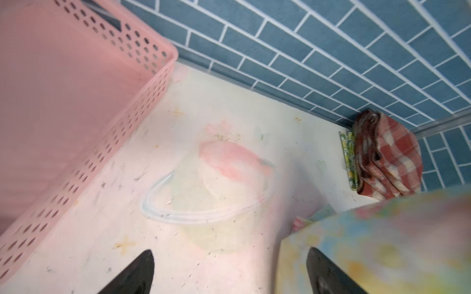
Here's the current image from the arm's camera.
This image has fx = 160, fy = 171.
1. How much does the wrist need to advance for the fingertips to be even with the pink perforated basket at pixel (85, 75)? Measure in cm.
23.6 centimeters.
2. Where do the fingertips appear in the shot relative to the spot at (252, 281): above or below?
Above.
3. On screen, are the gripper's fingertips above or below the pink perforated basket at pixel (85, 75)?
Below.
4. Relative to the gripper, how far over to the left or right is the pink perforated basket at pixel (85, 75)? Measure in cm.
22.9 centimeters to the left.
